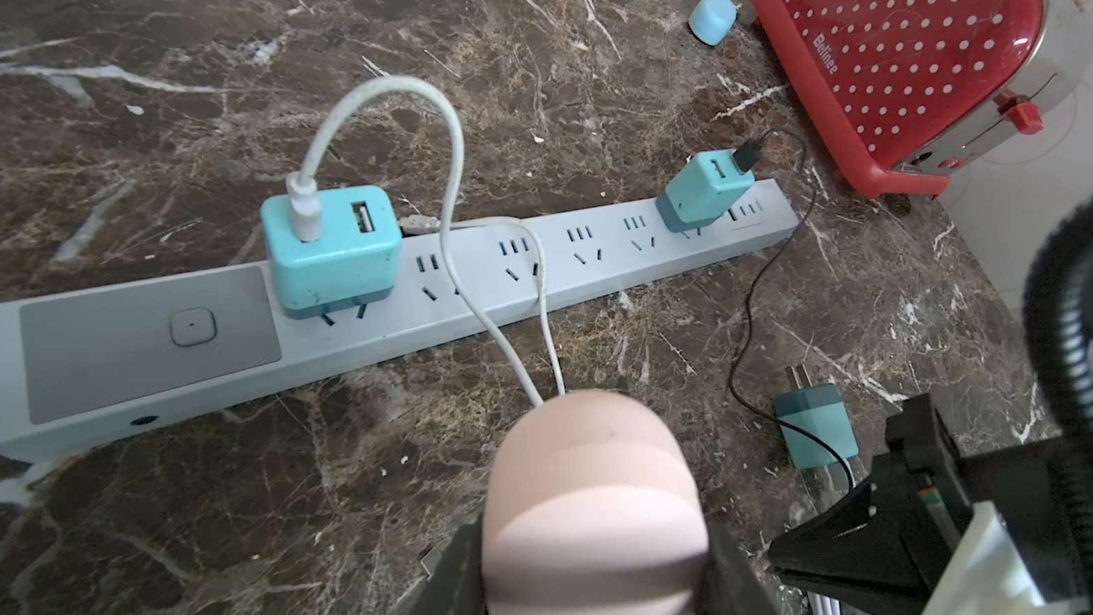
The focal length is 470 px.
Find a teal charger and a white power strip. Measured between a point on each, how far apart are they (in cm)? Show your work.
Teal charger: at (338, 271), depth: about 16.3 cm
White power strip: at (79, 346), depth: about 15.1 cm
Offset across the image: about 8.1 cm
Depth offset = 16.3 - 15.1 = 1.2 cm
Distance = sqrt(offset across the image^2 + depth offset^2) = sqrt(8.1^2 + 1.2^2) = 8.2 cm
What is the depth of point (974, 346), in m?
0.480
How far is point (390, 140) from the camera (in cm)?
27.1
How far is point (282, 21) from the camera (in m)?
0.271
